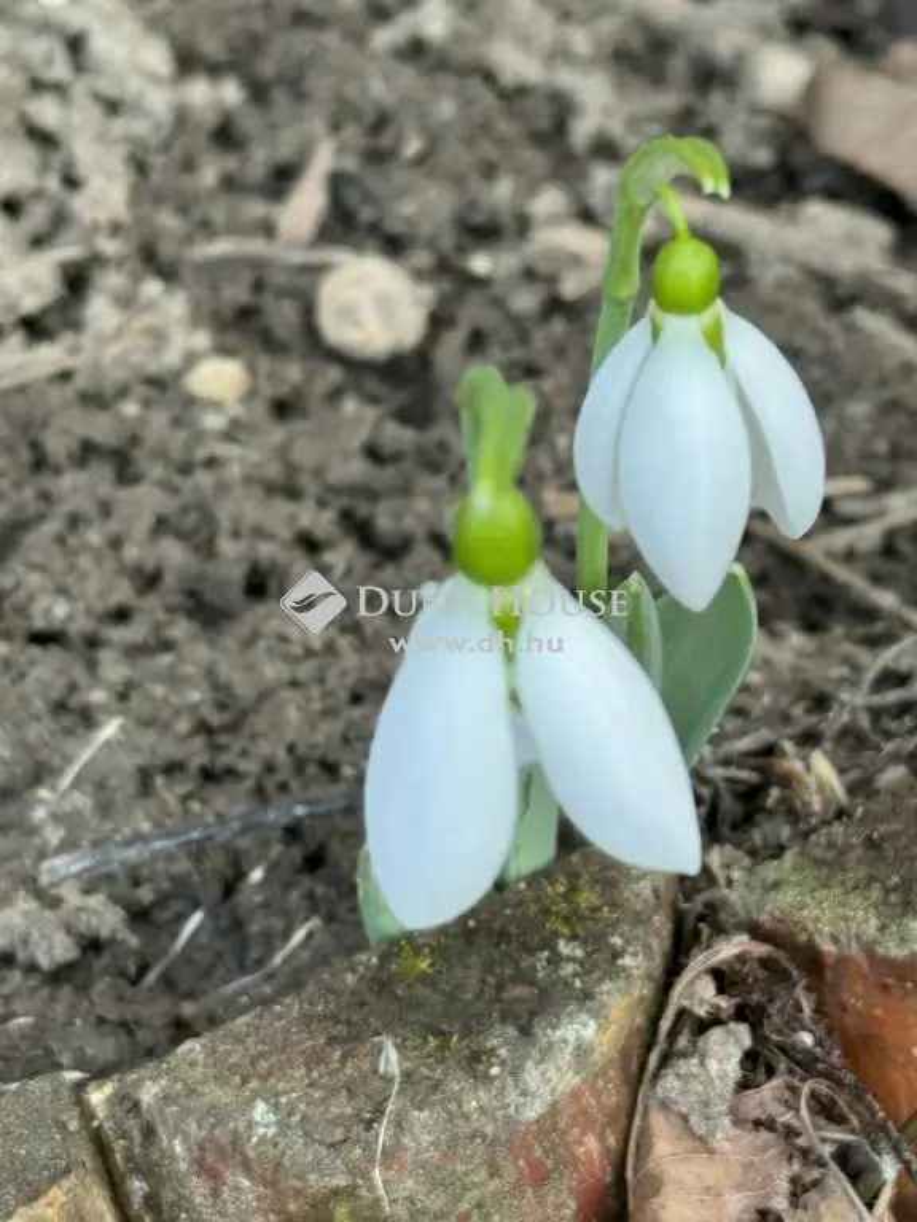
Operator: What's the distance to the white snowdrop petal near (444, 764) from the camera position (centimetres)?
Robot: ~18.5 centimetres.
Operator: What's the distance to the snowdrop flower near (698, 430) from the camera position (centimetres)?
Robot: ~18.8 centimetres.
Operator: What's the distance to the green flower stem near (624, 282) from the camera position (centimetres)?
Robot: ~19.7 centimetres.
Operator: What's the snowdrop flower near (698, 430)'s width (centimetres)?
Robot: ~1.6 centimetres.
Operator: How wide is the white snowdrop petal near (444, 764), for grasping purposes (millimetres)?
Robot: ~9 millimetres.
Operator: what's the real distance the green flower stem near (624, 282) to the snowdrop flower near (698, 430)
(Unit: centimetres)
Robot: ~1.5 centimetres.
